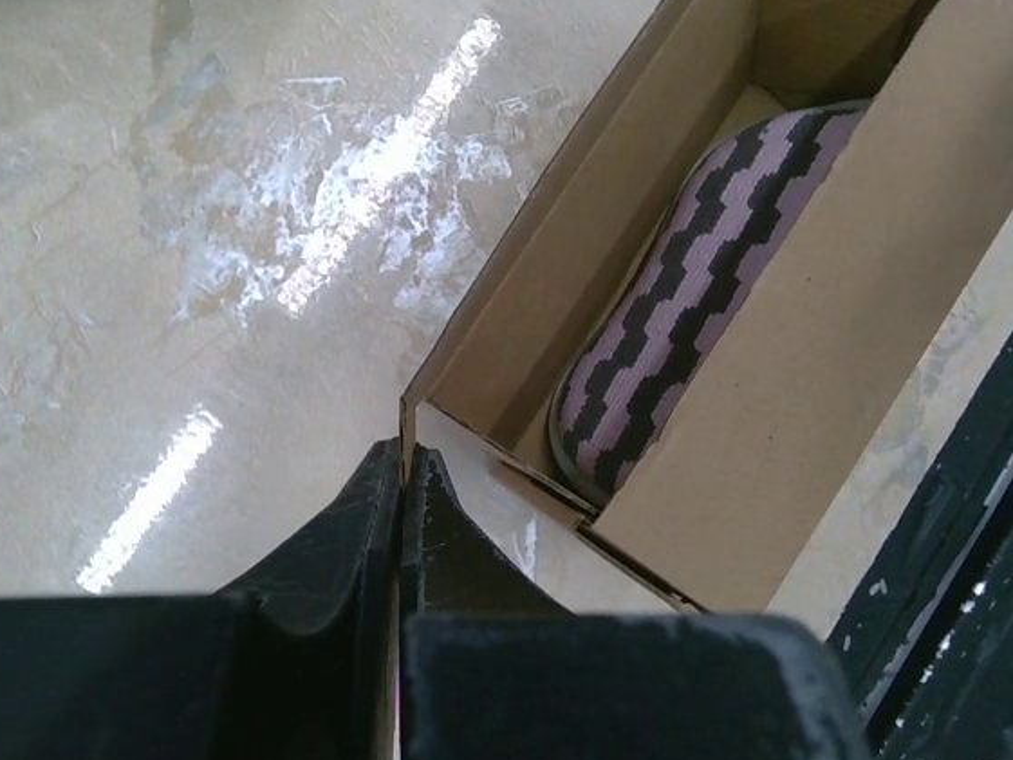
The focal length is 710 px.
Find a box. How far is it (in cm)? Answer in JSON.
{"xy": [802, 4], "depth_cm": 20.4}
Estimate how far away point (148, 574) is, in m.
0.239
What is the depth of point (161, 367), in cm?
24.0
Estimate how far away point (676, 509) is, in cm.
16.0
